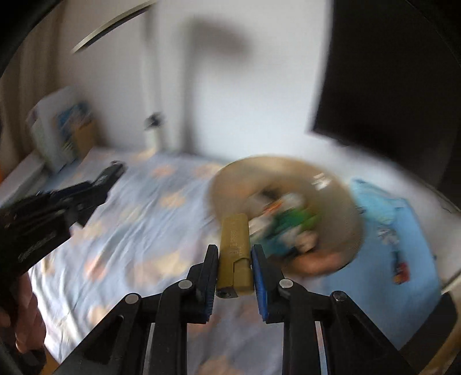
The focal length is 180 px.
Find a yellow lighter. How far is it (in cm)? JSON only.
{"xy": [234, 283], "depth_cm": 9.1}
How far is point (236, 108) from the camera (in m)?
0.357
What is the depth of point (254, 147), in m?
0.407
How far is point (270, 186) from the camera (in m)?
0.358
